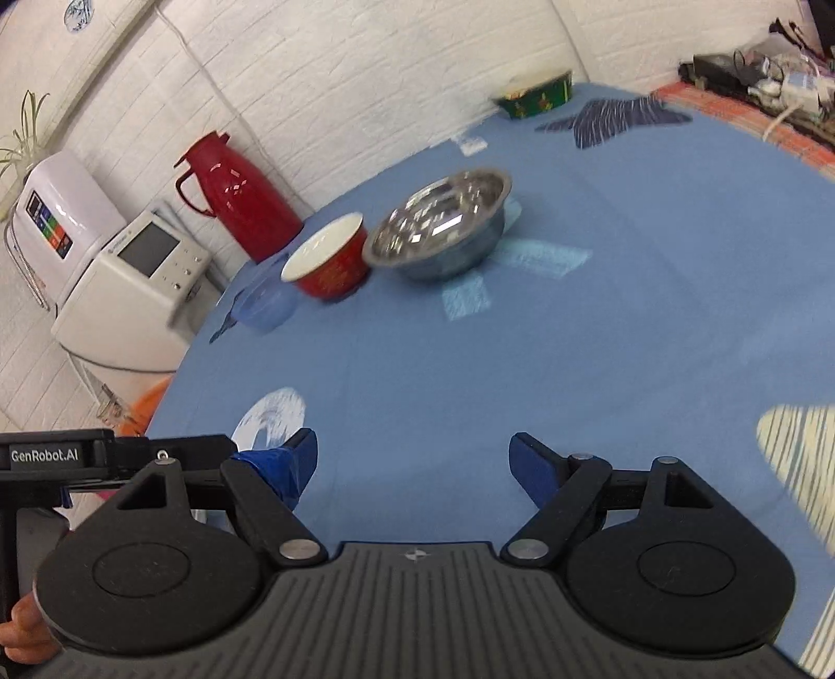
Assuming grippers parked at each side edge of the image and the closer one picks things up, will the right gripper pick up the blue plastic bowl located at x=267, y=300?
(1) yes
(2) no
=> 2
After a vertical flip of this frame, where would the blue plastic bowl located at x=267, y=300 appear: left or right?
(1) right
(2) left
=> 2
